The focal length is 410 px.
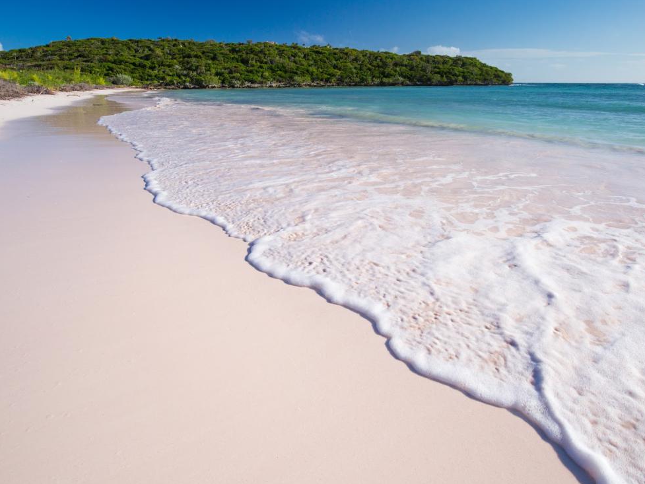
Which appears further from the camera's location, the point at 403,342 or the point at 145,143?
the point at 145,143

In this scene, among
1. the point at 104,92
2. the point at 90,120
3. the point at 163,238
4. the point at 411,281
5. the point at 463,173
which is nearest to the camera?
the point at 411,281

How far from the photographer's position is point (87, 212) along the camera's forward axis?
3.83m

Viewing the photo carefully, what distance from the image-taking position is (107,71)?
46772 mm

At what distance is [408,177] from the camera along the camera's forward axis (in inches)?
212

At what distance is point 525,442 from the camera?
1.54 m

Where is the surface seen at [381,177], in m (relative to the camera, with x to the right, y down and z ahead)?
(0.78, -0.86, 5.39)

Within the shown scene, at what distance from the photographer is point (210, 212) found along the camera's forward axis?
395 cm

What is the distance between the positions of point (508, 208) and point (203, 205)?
3.11 meters

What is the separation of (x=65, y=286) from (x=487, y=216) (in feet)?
11.3

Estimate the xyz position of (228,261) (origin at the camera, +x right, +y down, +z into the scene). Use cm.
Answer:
(-69, 14, 296)

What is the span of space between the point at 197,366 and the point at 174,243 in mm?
1565

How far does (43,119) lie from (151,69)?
146 ft

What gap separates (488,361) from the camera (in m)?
1.93

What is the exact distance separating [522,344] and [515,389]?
35cm

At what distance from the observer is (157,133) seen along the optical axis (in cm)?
979

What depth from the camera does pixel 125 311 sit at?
228 cm

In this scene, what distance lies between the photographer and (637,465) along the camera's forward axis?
4.73ft

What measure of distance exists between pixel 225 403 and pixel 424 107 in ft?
66.9

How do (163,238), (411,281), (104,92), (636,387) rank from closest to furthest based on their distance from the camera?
(636,387), (411,281), (163,238), (104,92)

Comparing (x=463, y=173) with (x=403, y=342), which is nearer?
(x=403, y=342)

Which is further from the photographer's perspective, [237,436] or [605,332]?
[605,332]

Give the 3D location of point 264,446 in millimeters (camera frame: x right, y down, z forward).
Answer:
(-214, 752, 1498)
